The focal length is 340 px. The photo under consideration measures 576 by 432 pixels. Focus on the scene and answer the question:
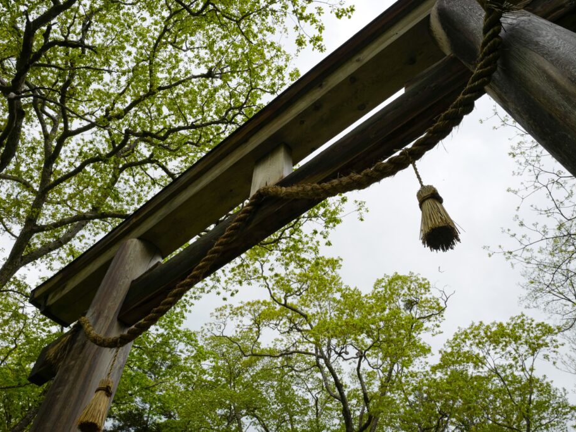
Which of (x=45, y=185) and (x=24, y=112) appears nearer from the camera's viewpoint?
(x=24, y=112)

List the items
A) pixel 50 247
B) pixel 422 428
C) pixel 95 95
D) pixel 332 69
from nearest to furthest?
pixel 332 69, pixel 50 247, pixel 95 95, pixel 422 428

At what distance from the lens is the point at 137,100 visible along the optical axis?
23.5 ft

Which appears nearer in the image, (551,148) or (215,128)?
(551,148)

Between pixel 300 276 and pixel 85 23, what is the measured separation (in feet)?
26.9

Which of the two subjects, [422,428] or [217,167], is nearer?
[217,167]

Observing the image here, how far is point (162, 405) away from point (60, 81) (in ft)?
32.4

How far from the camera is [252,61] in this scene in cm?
707

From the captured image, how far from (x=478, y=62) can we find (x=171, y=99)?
796cm

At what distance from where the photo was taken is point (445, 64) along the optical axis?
1.49m

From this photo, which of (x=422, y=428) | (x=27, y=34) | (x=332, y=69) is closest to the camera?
(x=332, y=69)

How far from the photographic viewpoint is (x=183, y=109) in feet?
26.2

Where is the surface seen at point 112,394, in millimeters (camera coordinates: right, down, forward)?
(-881, 892, 1689)

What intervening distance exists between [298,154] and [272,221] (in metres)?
0.63

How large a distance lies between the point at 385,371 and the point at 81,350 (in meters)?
11.0

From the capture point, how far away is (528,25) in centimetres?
109

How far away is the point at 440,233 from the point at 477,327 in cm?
1392

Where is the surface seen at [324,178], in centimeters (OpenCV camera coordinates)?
(17, -18, 164)

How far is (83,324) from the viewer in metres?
1.91

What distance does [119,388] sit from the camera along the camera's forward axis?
8.43 m

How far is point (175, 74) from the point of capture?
7.85 metres

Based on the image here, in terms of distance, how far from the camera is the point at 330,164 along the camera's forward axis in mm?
1640

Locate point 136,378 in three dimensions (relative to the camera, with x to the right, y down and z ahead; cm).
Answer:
(-390, 419, 871)
